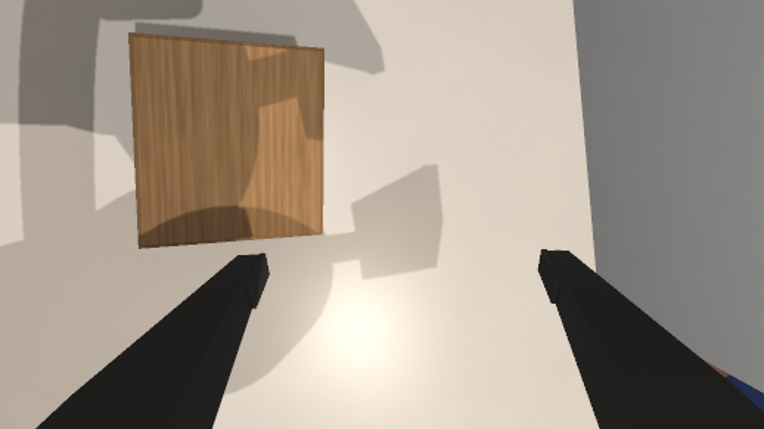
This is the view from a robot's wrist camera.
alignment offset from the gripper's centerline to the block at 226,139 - left by 5 centimeters, then up by 3 centimeters
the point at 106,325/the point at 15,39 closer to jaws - the point at 106,325
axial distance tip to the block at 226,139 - 2 centimeters
